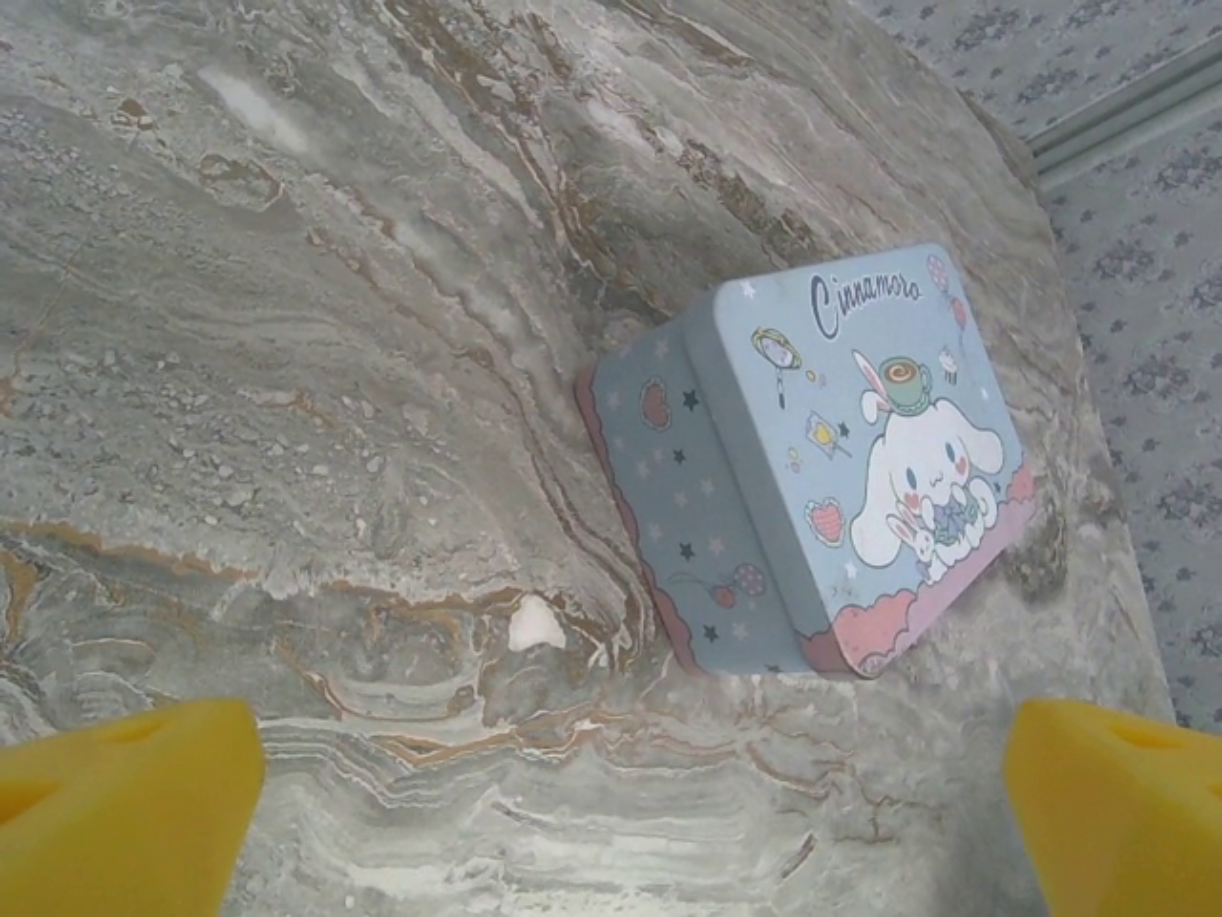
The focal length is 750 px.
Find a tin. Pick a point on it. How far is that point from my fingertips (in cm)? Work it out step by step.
Where the fingertips would meet: at (622, 736), depth ≈ 9.3 cm
Tin: at (842, 459), depth ≈ 24.0 cm
Forward = object depth - fingertip depth = 24.0 - 9.3 = 14.7 cm
Right of the fingertips ≈ 7.4 cm
Down from the fingertips ≈ -3.4 cm
Straight-line distance = √(forward² + right² + down²) = √(14.7² + 7.4² + (-3.4)²) = 16.8 cm
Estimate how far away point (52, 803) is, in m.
0.07
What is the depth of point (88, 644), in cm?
16.8
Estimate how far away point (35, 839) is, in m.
0.06
